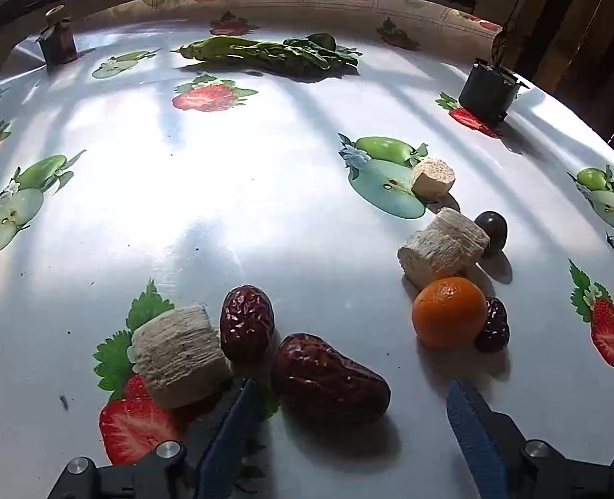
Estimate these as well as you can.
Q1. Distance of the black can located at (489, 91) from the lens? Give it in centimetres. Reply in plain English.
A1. In this image, the depth of the black can located at (489, 91) is roughly 29.5cm.

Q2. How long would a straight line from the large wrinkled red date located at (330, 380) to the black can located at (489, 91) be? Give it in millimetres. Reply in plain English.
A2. The 3D distance between the large wrinkled red date located at (330, 380) and the black can located at (489, 91) comes to 341mm.

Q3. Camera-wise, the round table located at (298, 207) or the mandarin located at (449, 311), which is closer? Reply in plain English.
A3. Checking the round table located at (298, 207) against the mandarin located at (449, 311), the one with less depth is the mandarin.

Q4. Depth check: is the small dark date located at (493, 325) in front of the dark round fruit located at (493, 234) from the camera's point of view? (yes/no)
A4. Yes

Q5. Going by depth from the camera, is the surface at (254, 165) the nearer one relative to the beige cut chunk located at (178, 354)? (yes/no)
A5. No

